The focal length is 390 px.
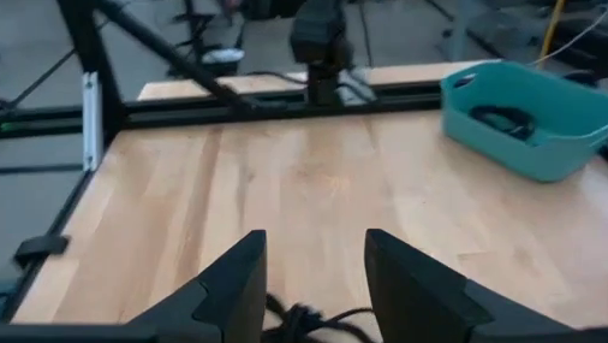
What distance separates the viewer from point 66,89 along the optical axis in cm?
272.2

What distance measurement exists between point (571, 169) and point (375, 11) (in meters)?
3.650

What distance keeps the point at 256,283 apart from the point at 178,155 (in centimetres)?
52.4

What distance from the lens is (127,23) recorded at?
1.770 ft

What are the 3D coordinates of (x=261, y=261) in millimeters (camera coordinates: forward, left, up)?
(86, 10, -20)

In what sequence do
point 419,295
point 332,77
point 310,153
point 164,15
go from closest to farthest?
point 419,295
point 310,153
point 332,77
point 164,15

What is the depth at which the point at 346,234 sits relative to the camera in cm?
44.2

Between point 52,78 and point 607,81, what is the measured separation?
384.5cm

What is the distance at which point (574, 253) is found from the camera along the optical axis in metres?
0.414

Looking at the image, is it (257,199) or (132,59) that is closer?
(257,199)

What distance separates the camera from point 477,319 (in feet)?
0.197

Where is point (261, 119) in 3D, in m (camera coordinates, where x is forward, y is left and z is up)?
(0.645, 0.072, 0.086)

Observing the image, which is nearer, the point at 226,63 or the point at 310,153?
the point at 310,153

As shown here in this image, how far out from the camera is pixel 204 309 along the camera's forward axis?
0.199ft

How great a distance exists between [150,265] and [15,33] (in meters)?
4.491

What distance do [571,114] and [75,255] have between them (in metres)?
0.662

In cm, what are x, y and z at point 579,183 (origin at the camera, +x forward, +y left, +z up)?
(50.0, -34.0, -1.5)

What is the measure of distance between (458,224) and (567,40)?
2915 mm

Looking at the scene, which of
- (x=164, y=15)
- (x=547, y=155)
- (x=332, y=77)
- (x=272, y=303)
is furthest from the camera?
(x=164, y=15)

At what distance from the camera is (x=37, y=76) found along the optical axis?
2.887 meters

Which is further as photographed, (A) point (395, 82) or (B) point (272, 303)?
(A) point (395, 82)

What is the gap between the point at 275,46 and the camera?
3143 millimetres

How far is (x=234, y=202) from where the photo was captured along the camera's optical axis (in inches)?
19.20
